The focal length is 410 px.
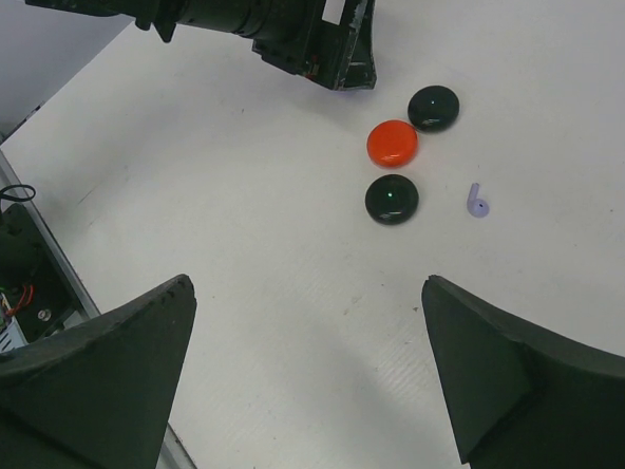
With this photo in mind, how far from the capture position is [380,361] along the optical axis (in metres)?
0.343

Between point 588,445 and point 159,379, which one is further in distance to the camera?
point 159,379

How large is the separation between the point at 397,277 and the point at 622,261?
17.4 cm

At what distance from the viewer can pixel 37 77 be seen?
665 millimetres

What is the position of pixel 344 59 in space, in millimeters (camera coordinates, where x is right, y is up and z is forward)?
(27, 147, 346)

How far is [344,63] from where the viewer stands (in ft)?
1.138

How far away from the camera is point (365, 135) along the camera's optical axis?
427mm

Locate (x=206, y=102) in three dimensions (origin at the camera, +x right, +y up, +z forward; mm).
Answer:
(-132, 164, 511)

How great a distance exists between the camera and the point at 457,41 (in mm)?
435

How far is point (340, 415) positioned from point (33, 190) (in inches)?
19.43

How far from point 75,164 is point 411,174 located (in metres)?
0.437

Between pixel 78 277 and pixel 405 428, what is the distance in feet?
1.279

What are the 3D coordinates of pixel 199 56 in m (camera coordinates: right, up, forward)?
(-0.152, 0.238, 0.547)

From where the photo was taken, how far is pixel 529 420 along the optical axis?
3.07 inches

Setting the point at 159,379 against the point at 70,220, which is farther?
the point at 70,220

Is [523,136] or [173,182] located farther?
[173,182]

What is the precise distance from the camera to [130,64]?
23.02 inches

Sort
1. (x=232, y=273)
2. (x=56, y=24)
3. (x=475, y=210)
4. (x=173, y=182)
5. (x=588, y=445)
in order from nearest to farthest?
(x=588, y=445) → (x=475, y=210) → (x=232, y=273) → (x=173, y=182) → (x=56, y=24)

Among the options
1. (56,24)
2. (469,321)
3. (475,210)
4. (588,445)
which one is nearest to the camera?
(588,445)

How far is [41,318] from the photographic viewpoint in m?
0.451

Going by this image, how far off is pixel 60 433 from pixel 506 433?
0.087m

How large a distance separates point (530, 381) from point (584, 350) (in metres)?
0.016

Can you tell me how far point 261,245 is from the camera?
416mm
